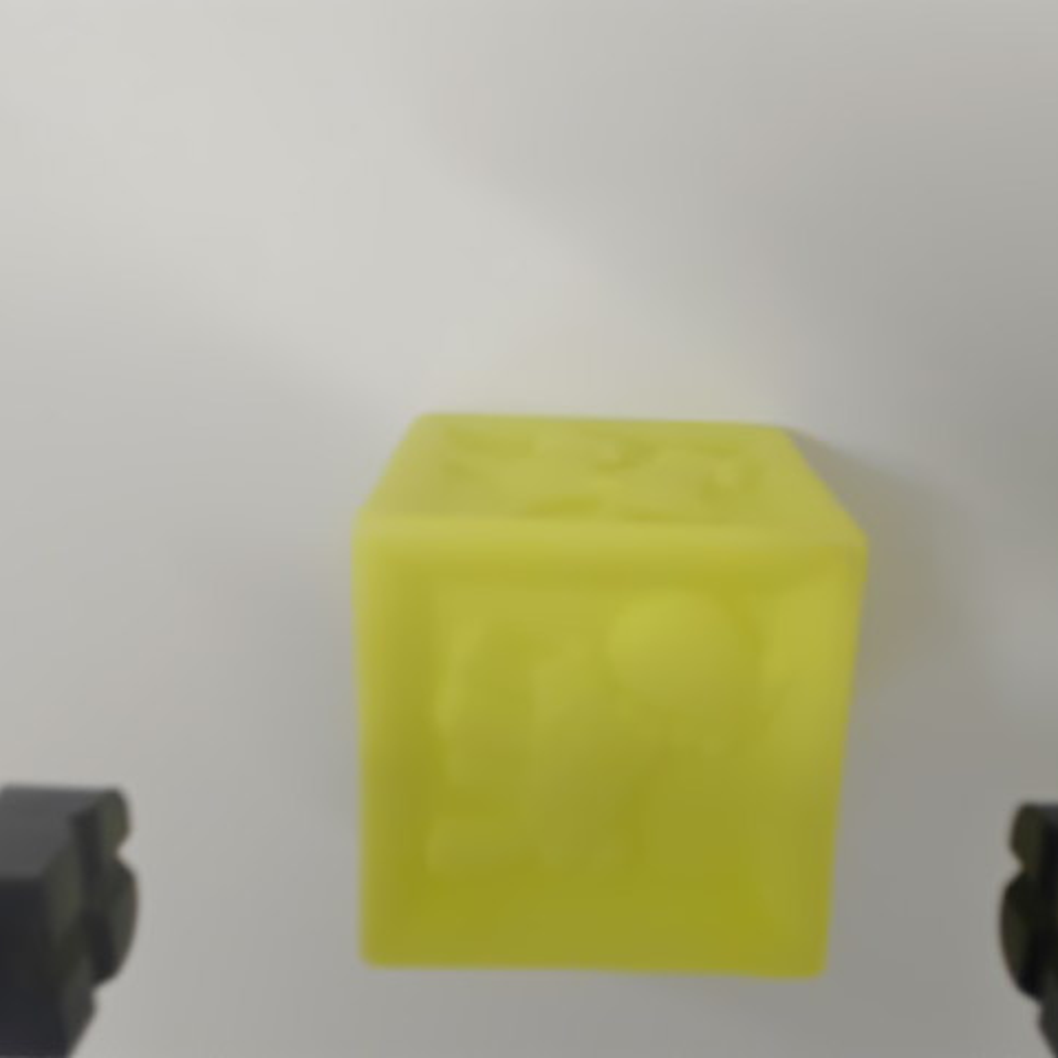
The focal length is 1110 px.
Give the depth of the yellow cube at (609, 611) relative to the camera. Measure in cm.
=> 12.0
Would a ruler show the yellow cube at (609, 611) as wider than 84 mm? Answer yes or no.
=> No
